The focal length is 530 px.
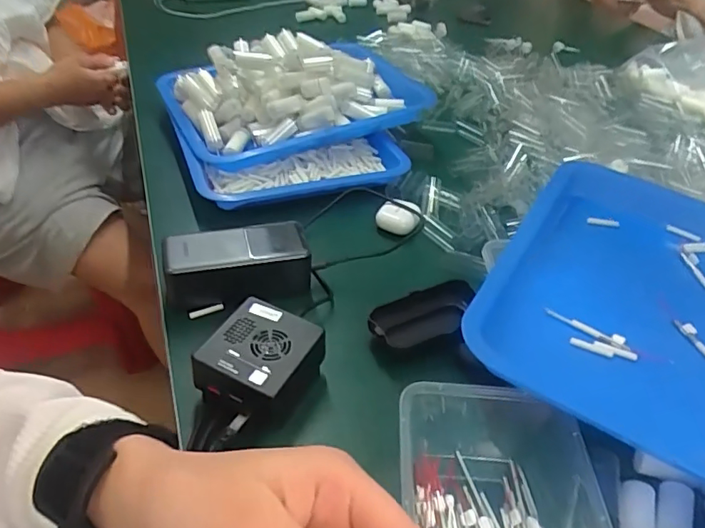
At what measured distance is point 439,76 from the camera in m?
0.92

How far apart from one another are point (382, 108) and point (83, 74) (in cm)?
49.7

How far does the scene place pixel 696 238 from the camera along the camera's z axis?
51.7 centimetres

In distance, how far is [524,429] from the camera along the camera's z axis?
392 mm

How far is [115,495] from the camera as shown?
0.20m

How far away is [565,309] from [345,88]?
42.7 centimetres

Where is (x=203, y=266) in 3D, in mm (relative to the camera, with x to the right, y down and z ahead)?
(-129, 2, 456)

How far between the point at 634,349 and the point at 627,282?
8.2 cm

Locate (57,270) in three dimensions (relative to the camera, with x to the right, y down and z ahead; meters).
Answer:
(-0.499, 0.011, 0.893)

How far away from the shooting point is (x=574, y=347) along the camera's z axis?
15.41 inches

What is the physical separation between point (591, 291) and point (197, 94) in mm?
511

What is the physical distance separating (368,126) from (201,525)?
22.54 inches

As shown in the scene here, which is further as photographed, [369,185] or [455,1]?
[455,1]

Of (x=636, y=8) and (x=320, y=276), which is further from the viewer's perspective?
(x=636, y=8)

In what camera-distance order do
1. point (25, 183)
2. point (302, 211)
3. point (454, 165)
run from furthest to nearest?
point (25, 183), point (454, 165), point (302, 211)

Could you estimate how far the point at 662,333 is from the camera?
1.367 ft

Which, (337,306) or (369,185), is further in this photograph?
(369,185)

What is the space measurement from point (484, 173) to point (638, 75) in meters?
0.48

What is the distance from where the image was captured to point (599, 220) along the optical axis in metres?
0.51

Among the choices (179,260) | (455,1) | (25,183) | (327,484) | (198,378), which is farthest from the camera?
(455,1)

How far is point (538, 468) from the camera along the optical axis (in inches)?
15.07

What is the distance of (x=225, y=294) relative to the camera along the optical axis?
0.48m

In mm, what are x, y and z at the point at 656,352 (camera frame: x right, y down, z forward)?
(229, 67, 399)
